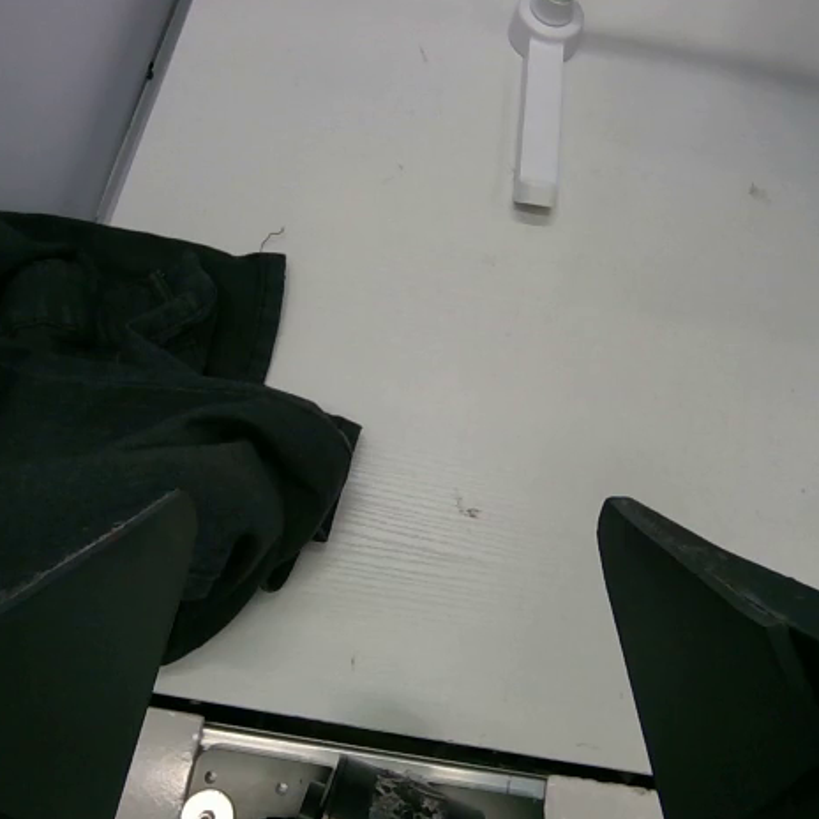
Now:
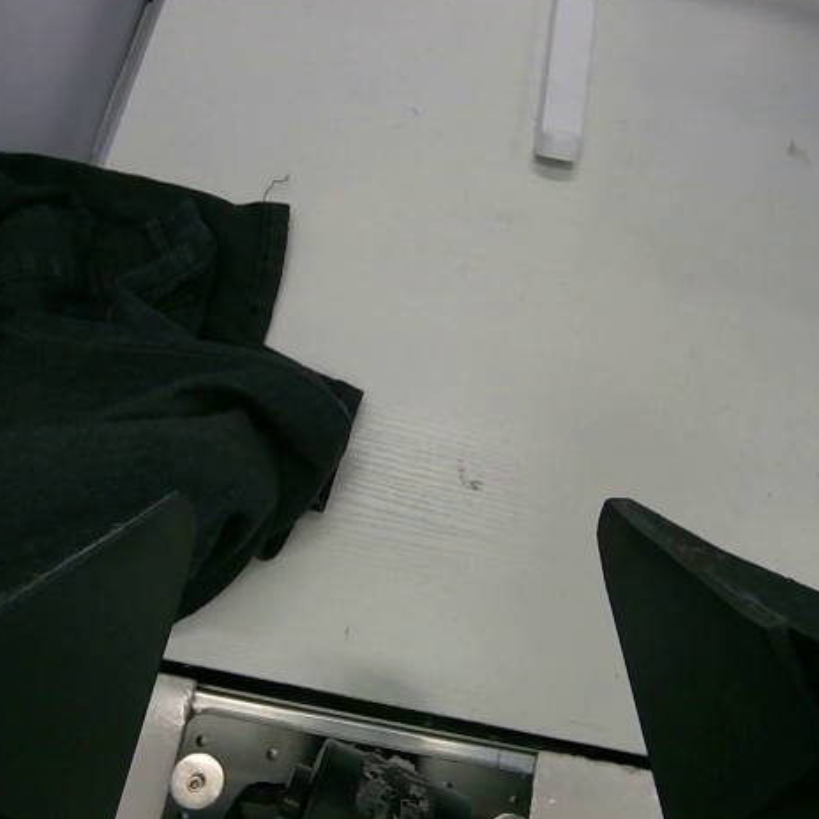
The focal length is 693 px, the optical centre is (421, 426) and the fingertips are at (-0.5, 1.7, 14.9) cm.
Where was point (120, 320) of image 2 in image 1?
[129, 360]
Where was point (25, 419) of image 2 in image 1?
[39, 454]
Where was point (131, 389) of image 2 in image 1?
[141, 423]
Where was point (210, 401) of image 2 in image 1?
[217, 432]
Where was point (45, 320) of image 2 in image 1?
[58, 361]
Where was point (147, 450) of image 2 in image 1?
[158, 478]
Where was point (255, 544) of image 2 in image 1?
[261, 572]
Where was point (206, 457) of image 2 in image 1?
[215, 482]
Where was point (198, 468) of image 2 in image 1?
[207, 493]
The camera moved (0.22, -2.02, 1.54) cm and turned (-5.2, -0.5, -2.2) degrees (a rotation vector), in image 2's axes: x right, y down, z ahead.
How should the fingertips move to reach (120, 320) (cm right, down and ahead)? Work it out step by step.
Same point in image 1: (129, 360)
Lens distortion: small
Corrected for the turn = (129, 360) rotated by (5.2, 0.5, 2.2) degrees = (136, 285)
Disparity in y = 285 - 320 = -35 px
Pixels from centre = 285 - 426 = -141 px
Depth = (focal length * move down - pixels from centre * move ahead) / disparity = (693 * (-2.02) - (-141) * 1.54) / (-35) = (-1399.86 - (-217.14)) / (-35) = -1182.72 / (-35) = 33.8 cm
Right of the camera: about -14.8 cm
Down from the camera: about -5.2 cm
Offset = (right, down, depth) - fingertips = (-14.8, -5.2, 33.8) - (-0.5, 1.7, 14.9) = (-14.3, -6.9, 18.9) cm
Between the fingers? no
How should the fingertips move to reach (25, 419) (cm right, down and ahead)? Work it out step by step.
Same point in image 1: (39, 454)
Lens distortion: small
Corrected for the turn = (39, 454) rotated by (5.2, 0.5, 2.2) degrees = (47, 377)
Disparity in y = 377 - 419 = -42 px
Pixels from centre = 377 - 426 = -49 px
Depth = (focal length * move down - pixels from centre * move ahead) / disparity = (693 * (-2.02) - (-49) * 1.54) / (-42) = (-1399.86 - (-75.46)) / (-42) = -1324.4 / (-42) = 31.5 cm
Right of the camera: about -18.3 cm
Down from the camera: about -0.3 cm
Offset = (right, down, depth) - fingertips = (-18.3, -0.3, 31.5) - (-0.5, 1.7, 14.9) = (-17.8, -2.0, 16.6) cm
Between the fingers? no
